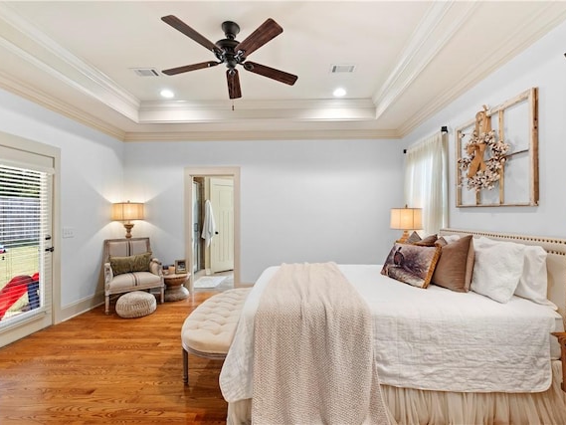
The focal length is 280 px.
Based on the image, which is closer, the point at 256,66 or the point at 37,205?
the point at 256,66

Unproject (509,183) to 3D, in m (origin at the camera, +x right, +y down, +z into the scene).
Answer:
(1.85, -0.23, 2.25)

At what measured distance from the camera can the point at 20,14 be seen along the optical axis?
7.73 feet

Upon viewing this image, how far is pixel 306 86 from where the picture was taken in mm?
3603

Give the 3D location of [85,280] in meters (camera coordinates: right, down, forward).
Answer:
(-2.69, 0.92, 3.96)

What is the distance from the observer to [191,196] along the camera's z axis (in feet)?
15.8

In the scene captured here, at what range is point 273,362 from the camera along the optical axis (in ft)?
5.43

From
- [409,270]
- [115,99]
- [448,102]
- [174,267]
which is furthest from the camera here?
[174,267]

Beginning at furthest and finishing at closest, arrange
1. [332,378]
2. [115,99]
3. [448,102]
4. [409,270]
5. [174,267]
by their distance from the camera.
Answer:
1. [174,267]
2. [115,99]
3. [448,102]
4. [409,270]
5. [332,378]

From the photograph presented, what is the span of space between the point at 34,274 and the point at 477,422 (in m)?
4.24

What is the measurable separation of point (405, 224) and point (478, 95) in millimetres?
1694

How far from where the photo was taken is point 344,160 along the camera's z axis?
461 centimetres

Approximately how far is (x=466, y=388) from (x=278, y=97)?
3695 mm

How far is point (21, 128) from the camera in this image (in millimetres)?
3076

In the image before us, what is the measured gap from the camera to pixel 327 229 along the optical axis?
4.63 meters

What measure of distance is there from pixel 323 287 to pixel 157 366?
1612 mm

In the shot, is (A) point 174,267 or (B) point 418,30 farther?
(A) point 174,267

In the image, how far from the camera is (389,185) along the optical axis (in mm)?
4564

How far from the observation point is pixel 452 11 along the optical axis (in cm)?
203

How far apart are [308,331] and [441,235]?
2301 mm

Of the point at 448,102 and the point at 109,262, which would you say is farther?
the point at 109,262

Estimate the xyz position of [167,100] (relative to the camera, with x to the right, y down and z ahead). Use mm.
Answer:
(-1646, -1609, 4122)

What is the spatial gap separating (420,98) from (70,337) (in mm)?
4728
